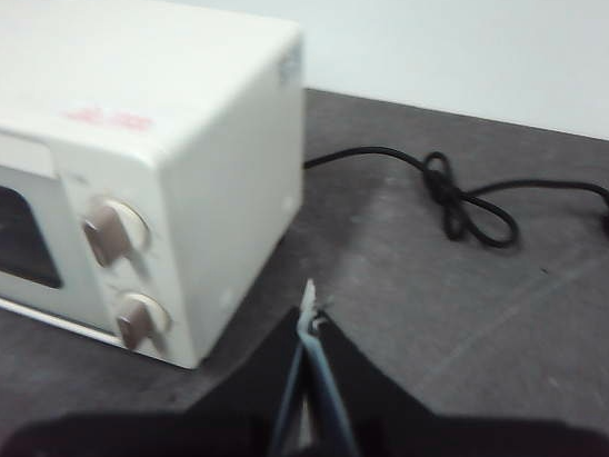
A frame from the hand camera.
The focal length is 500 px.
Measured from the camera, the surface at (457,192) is 19.7 in away.
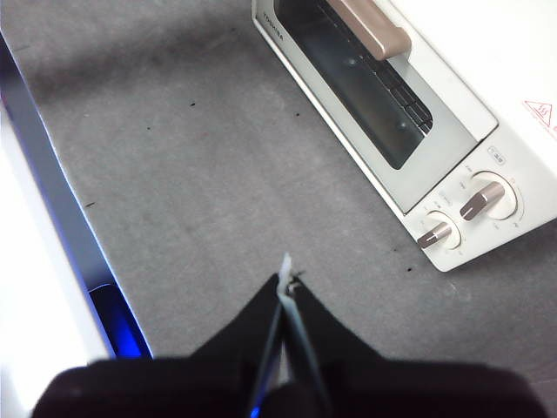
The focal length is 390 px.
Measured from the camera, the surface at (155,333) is 14.1 in away.
